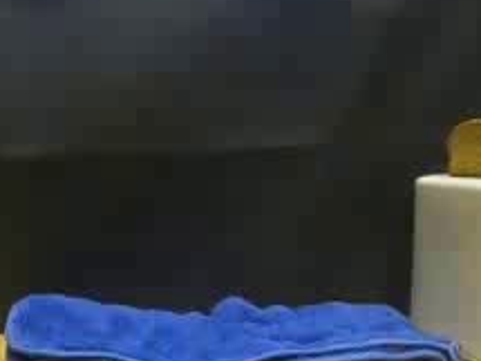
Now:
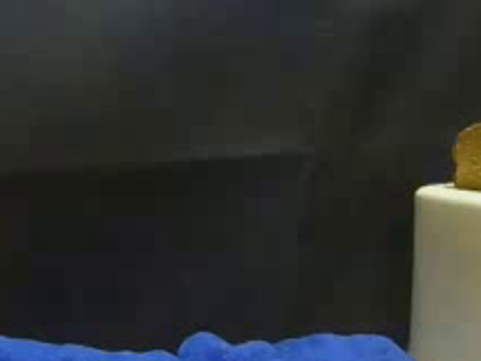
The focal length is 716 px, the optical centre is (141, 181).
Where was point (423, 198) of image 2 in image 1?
[422, 185]
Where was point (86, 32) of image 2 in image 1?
[139, 37]
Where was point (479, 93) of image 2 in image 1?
[475, 98]
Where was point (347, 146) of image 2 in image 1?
[359, 141]
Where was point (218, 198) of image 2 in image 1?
[248, 183]
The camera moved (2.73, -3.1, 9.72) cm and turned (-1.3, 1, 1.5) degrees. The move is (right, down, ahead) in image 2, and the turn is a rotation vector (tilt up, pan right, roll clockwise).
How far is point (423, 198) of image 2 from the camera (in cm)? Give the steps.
Match in image 1: (422, 185)
Lens distortion: too large to triangulate
Depth by eye ≈ 53.2 cm
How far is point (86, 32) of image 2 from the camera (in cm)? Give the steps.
Match in image 1: (139, 37)
Lens distortion: too large to triangulate
Depth by eye ≈ 55.5 cm
